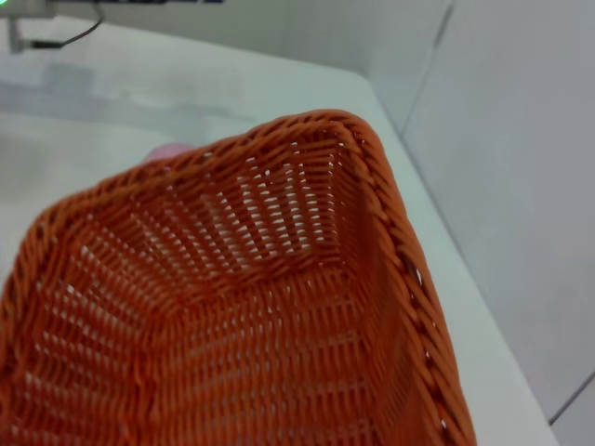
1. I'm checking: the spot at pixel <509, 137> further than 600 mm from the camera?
No
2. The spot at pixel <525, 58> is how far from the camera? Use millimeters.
Around 437 mm.
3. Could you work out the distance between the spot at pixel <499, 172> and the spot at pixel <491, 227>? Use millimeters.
~47 mm
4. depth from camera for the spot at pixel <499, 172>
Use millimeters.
Around 470 mm.
